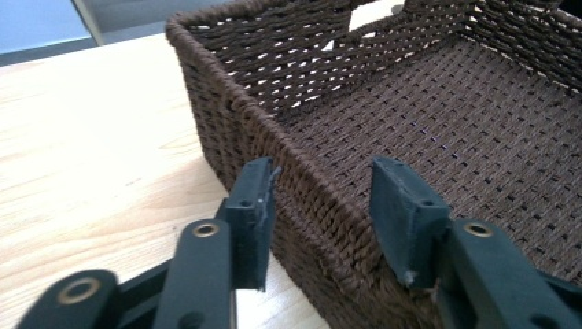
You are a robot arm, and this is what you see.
How far back from the lens is the surface at [69, 76]? Give it in cm. A rough figure will do.
Answer: about 31 cm
Which is farther away in this picture, the surface at [140, 84] or the surface at [29, 276]?
Answer: the surface at [140, 84]
Which one is closer to the lens, the surface at [89, 18] or the surface at [385, 298], in this image?
Answer: the surface at [385, 298]
Quick one: depth of the surface at [343, 200]? Give it in cm. A rough figure will do.
Answer: about 9 cm
